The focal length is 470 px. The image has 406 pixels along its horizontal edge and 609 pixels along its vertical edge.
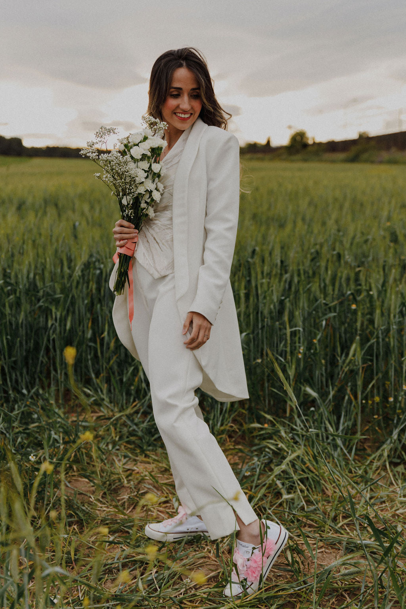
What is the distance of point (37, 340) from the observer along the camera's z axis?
247 cm

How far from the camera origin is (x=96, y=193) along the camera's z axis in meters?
6.59

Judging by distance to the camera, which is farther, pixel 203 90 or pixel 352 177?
pixel 352 177

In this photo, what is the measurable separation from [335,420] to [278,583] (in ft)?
2.95

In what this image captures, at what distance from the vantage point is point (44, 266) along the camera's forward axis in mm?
2660

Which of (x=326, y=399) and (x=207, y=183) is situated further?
(x=326, y=399)

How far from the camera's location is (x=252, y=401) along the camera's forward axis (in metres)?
2.20

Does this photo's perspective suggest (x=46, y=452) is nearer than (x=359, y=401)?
Yes

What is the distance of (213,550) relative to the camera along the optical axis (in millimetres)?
1604

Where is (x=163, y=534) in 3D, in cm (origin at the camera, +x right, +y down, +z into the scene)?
(-14, 79, 162)

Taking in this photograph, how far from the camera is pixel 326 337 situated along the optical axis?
7.83 feet

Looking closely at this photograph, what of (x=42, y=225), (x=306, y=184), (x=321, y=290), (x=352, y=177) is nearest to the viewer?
(x=321, y=290)

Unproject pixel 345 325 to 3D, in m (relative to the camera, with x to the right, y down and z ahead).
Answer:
(0.69, 0.10, 2.31)

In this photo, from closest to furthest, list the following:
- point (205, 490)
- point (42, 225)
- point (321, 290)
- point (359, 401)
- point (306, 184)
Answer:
point (205, 490)
point (359, 401)
point (321, 290)
point (42, 225)
point (306, 184)

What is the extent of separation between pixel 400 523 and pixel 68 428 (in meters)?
1.35

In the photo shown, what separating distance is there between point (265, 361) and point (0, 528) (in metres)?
1.28

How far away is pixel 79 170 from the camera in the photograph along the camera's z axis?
14.8 metres

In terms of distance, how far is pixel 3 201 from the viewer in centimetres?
555

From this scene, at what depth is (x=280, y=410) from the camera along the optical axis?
2295 mm

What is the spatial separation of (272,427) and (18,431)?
111cm

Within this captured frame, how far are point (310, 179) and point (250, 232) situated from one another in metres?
7.92

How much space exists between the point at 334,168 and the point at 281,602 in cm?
2208

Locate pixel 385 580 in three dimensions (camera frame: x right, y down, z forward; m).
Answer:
(0.53, 0.80, 1.37)
